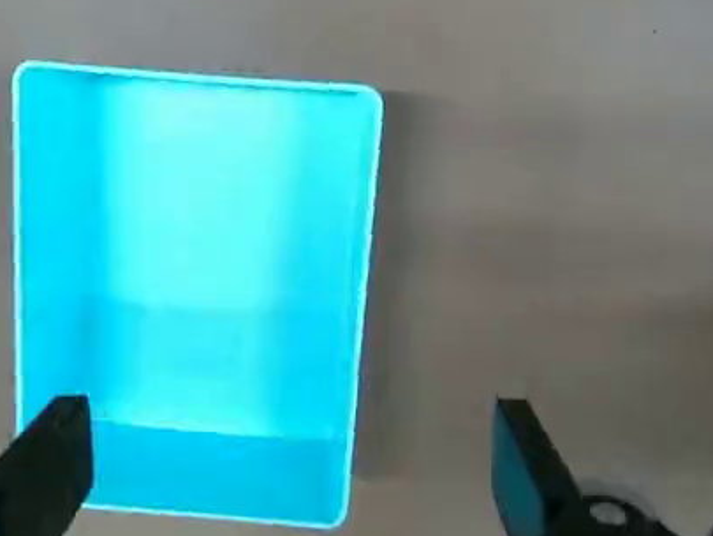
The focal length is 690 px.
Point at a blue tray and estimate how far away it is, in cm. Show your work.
Location: (194, 208)
Edge pixels: (167, 512), (199, 76)
Size in pixels = √((199 - 167)² + (512 - 76)²) = 437 px
Physical size ≈ 33.2 cm
Distance = focal length × physical size / size in pixels = 690 × 33.2 / 437 = 52.4 cm
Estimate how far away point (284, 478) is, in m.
0.541
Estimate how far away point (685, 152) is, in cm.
54.6
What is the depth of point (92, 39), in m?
0.538
